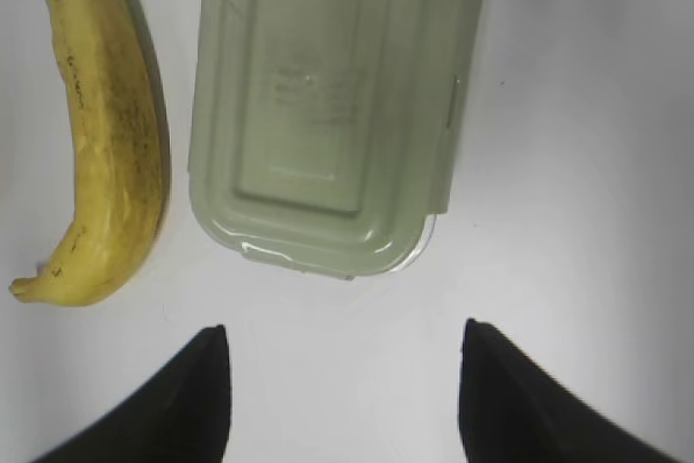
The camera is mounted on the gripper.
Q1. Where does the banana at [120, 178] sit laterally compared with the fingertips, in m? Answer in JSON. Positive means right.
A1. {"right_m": -0.102}

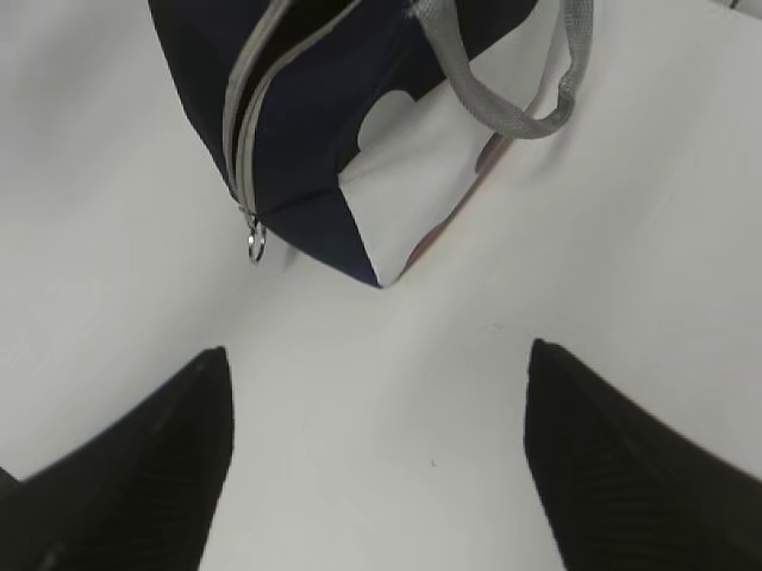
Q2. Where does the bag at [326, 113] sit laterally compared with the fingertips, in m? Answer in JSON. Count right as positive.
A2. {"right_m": -0.020}

